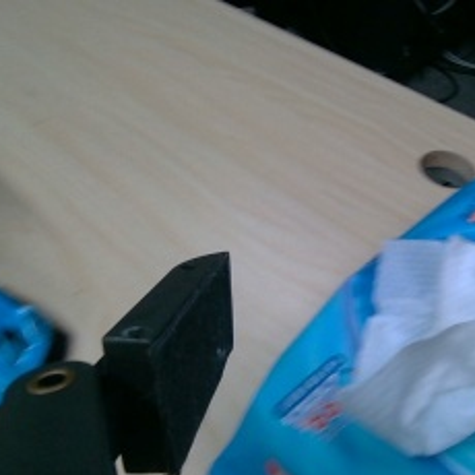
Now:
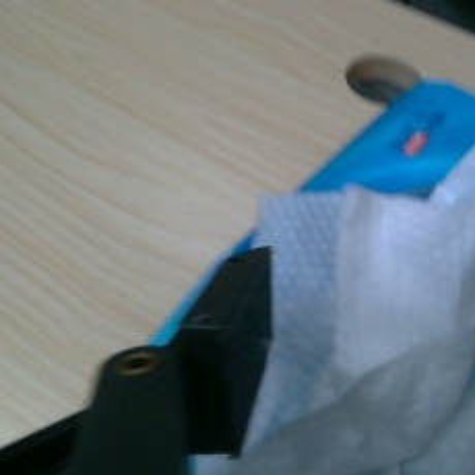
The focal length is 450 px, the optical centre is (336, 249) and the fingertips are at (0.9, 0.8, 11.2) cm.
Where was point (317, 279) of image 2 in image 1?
[416, 286]
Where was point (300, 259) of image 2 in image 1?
[406, 278]
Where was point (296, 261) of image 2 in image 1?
[403, 279]
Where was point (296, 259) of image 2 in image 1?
[403, 277]
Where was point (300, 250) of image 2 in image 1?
[405, 273]
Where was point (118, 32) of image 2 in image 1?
[259, 123]
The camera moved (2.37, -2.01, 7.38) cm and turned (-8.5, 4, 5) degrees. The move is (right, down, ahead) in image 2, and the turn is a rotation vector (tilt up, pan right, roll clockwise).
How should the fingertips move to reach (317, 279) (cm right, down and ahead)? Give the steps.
In image 1: (416, 286)
Lens distortion: small
Without the rotation = (416, 286) rotated by (8.5, -4, -5) degrees = (384, 213)
Disparity in x = 384 − 317 = 67 px
Pixels from centre = 384 − 336 = 48 px
Depth = (focal length × move right − pixels from centre × move ahead) / disparity = (450 × 2.37 − 48 × 7.38) / 67 = (1066.5 − 354.24) / 67 = 712.26 / 67 = 10.6 cm
Right of the camera = (x − centre x) × depth / focal length = (317 − 336) × 10.6 / 450 = -0.4 cm
Down from the camera = (y − centre y) × depth / focal length = (279 − 249) × 10.6 / 450 = 0.7 cm
From the fingertips = (right, down, depth) − fingertips = (-0.4, 0.7, 10.6) − (0.9, 0.8, 11.2) = (-1.3, -0.1, -0.6) cm
Is that point where the fingertips would close? yes
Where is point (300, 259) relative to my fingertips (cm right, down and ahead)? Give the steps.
In image 1: (406, 278)
Lens distortion: small
Without the rotation = (406, 278) rotated by (8.5, -4, -5) degrees = (374, 206)
Disparity in x = 374 − 300 = 74 px
Pixels from centre = 374 − 336 = 38 px
Depth = (focal length × move right − pixels from centre × move ahead) / disparity = (450 × 2.37 − 38 × 7.38) / 74 = (1066.5 − 280.44) / 74 = 786.06 / 74 = 10.6 cm
Right of the camera = (x − centre x) × depth / focal length = (300 − 336) × 10.6 / 450 = -0.8 cm
Down from the camera = (y − centre y) × depth / focal length = (259 − 249) × 10.6 / 450 = 0.2 cm
From the fingertips = (right, down, depth) − fingertips = (-0.8, 0.2, 10.6) − (0.9, 0.8, 11.2) = (-1.7, -0.6, -0.6) cm
Is that point where the fingertips would close? yes
